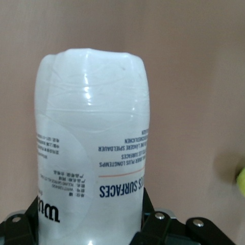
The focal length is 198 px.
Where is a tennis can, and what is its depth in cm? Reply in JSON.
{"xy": [89, 128], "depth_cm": 12.4}
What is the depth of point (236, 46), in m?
0.329
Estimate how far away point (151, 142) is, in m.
0.331
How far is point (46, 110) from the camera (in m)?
0.129
